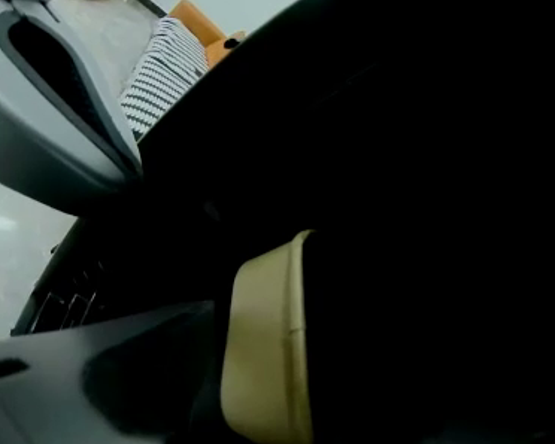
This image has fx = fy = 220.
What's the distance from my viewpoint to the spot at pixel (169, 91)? About 88.5 cm.
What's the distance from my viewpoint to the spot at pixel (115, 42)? About 109.0 cm.
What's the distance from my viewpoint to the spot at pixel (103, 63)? About 97.2 cm.
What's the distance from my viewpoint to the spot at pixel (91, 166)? About 6.4 cm.
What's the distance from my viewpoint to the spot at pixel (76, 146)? About 5.9 cm.
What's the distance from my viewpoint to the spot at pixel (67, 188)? About 6.2 cm.
